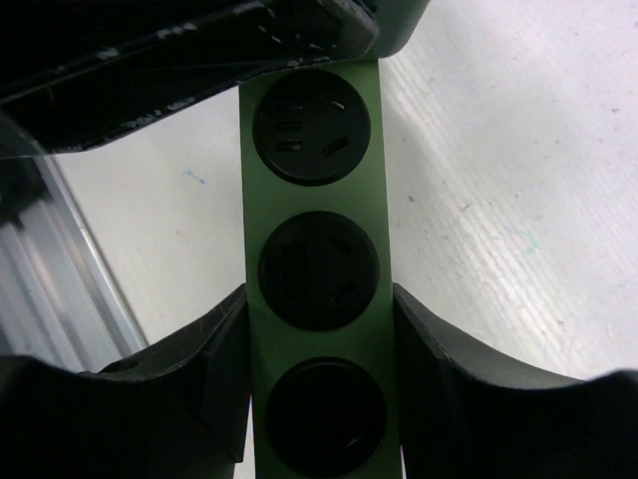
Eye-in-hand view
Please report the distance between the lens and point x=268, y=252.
117 mm
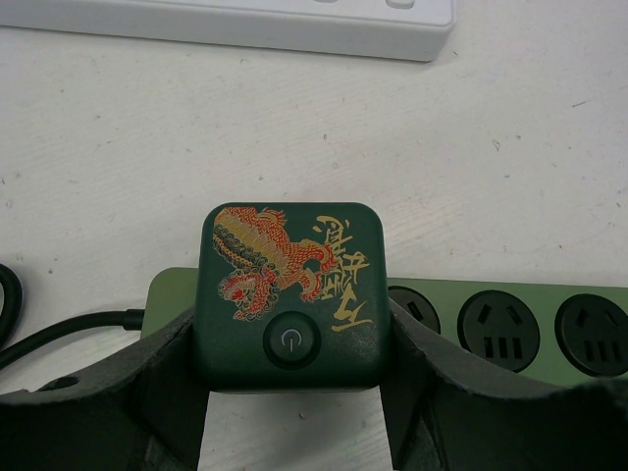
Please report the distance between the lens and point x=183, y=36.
224 mm
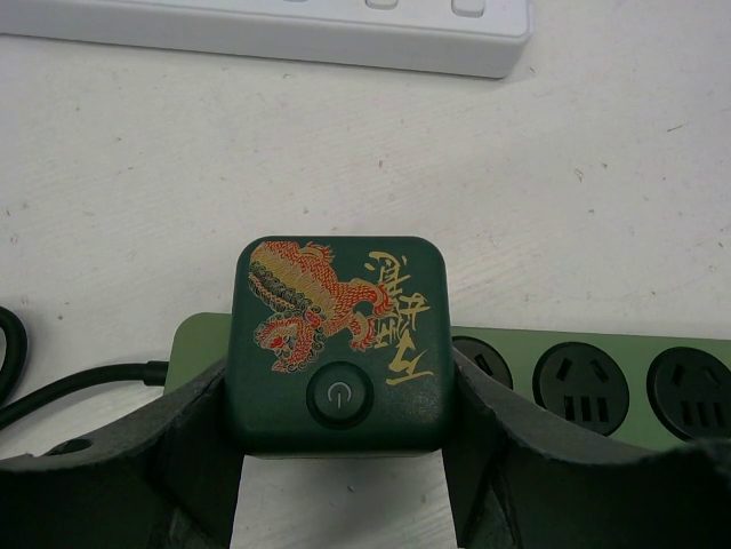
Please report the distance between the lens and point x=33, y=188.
209 mm
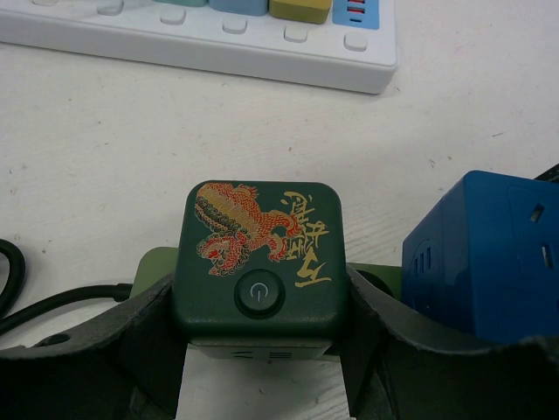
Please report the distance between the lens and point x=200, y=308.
103 mm
